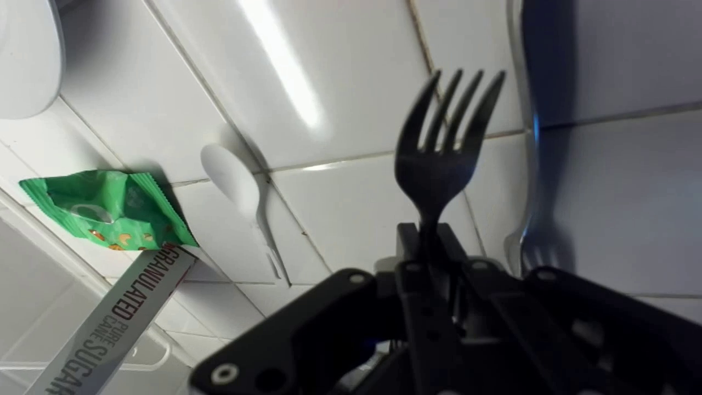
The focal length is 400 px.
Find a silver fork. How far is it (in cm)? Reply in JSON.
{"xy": [435, 170], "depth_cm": 14.0}
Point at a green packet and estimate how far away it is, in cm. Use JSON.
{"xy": [108, 204], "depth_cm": 27.4}
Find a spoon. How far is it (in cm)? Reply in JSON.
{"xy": [227, 171], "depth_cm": 23.3}
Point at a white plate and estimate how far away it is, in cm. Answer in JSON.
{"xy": [33, 62], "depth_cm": 19.7}
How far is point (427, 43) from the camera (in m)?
0.150
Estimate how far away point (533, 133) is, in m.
0.159
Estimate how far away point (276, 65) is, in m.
0.179
